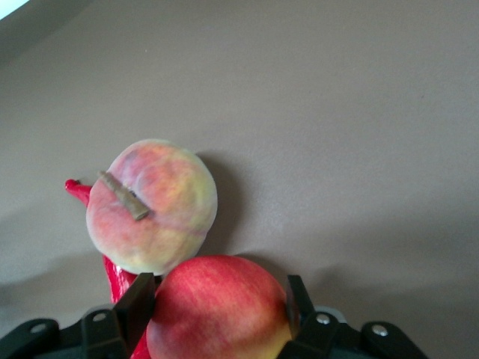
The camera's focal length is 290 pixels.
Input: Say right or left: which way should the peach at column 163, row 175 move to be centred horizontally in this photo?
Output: right
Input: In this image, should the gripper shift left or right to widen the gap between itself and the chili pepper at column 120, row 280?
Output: right
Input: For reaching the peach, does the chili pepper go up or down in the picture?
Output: up
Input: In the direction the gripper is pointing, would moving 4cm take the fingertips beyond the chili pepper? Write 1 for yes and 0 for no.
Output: 1
